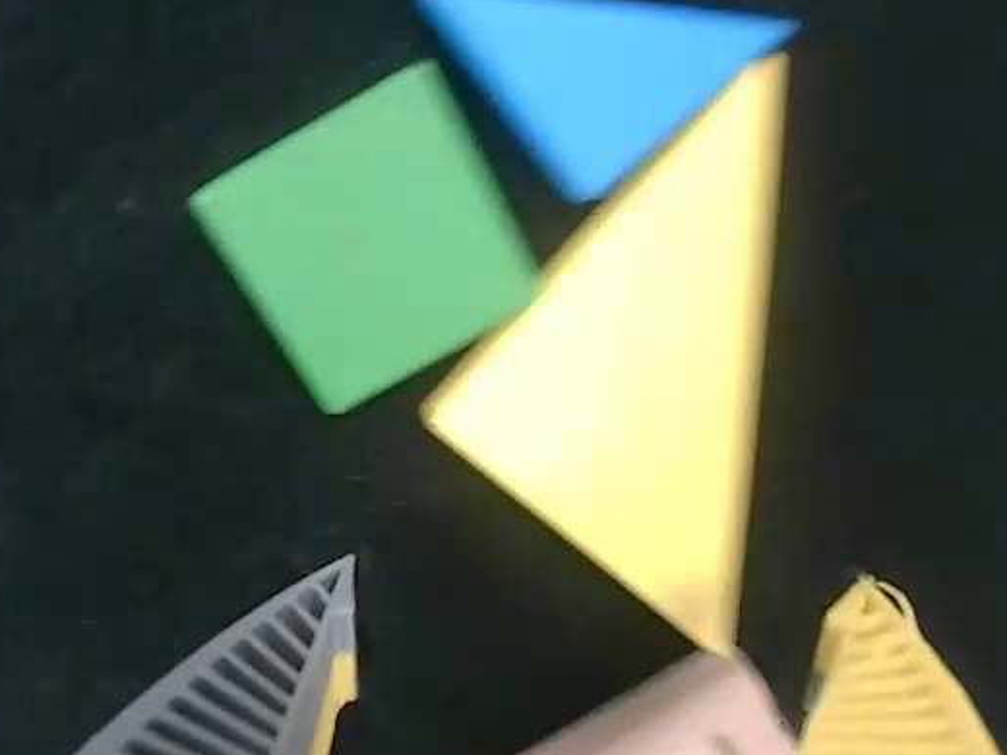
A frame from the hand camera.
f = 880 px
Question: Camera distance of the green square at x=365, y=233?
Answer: 12.1 cm.

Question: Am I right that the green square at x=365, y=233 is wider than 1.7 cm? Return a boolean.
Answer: True

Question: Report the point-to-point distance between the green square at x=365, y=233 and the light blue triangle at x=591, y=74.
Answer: 3.9 cm.

